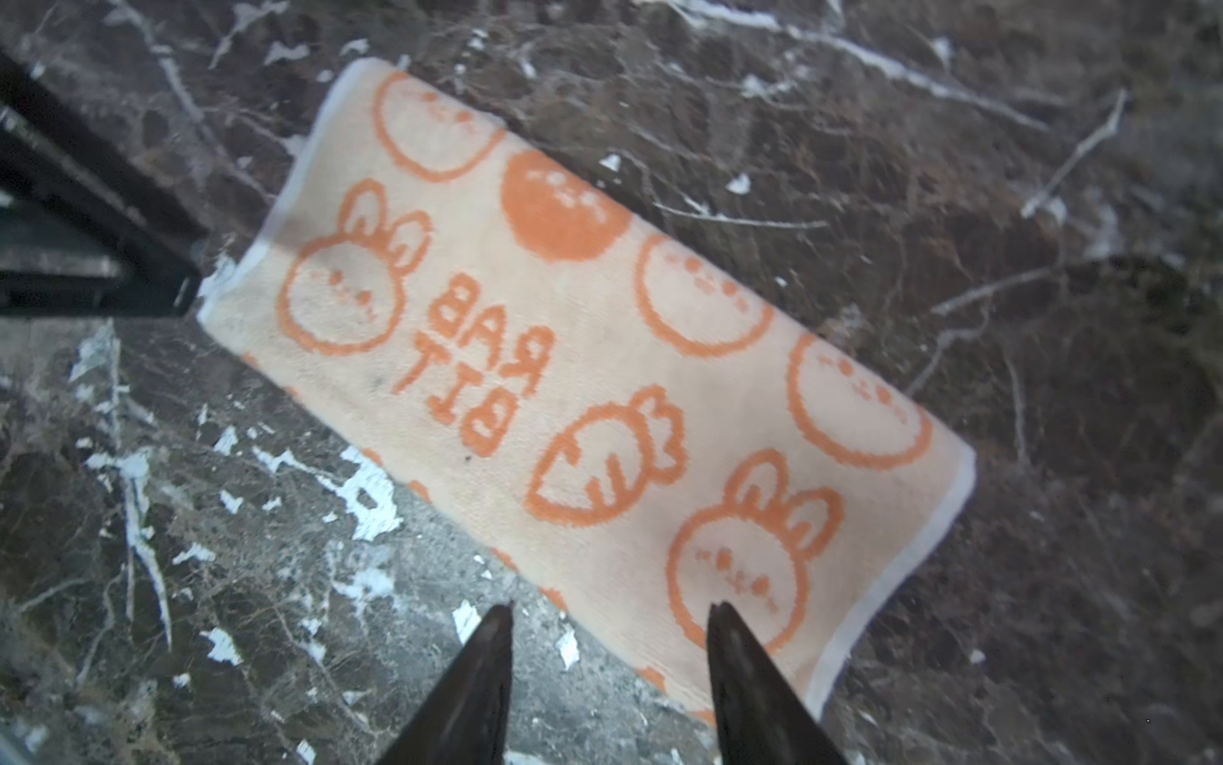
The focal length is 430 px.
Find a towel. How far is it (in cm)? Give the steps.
Position in the image: (664, 450)
Edges: (282, 190), (876, 609)
Size in the image = √((876 − 282)² + (609 − 190)²) = 727 px
True size ≈ 26.8 cm
Distance from the camera = focal length × true size ÷ size in the image = 430 × 26.8 ÷ 727 = 15.9 cm
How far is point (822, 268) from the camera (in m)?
0.17
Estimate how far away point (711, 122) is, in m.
0.17
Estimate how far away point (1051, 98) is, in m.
0.16
